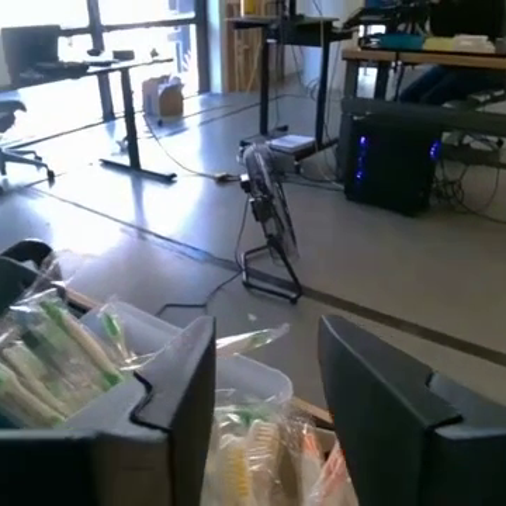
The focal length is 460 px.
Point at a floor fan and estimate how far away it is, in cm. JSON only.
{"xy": [260, 182], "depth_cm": 189.6}
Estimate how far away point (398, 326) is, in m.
1.79
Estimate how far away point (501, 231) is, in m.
2.48
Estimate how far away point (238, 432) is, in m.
0.23
